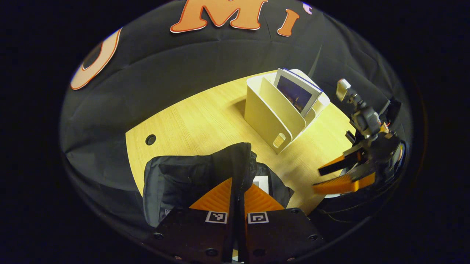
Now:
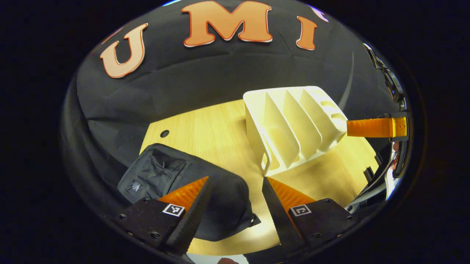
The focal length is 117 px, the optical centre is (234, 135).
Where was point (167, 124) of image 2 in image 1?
[148, 127]
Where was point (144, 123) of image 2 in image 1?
[118, 134]
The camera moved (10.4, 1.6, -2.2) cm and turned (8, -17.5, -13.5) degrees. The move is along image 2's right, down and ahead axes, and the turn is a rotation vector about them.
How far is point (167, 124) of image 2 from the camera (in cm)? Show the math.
Match in image 1: (148, 127)
Lens distortion: too large to triangulate
Estimated depth ≈ 44.6 cm
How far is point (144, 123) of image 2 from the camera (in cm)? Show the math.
Match in image 1: (118, 134)
Lens distortion: too large to triangulate
Estimated depth ≈ 43.6 cm
